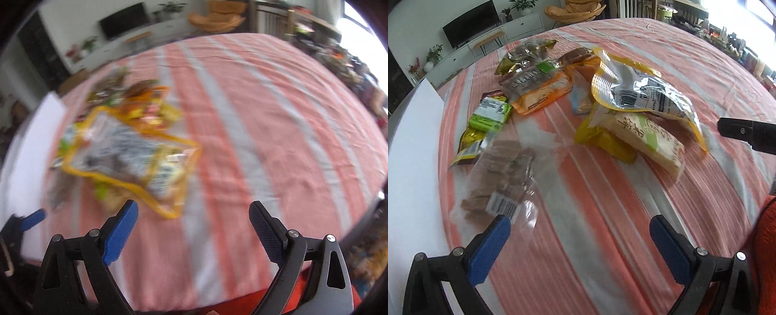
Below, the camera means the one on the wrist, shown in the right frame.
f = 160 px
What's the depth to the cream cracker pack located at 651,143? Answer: Depth: 12.6 centimeters.
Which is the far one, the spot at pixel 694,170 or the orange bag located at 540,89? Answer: The more distant is the orange bag located at 540,89.
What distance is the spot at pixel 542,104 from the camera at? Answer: Roughly 20.7 centimeters from the viewpoint.
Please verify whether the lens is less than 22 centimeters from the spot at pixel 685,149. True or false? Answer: True
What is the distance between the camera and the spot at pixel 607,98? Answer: Its depth is about 12.0 centimeters.
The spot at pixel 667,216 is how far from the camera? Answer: It's roughly 12.3 centimeters from the lens.
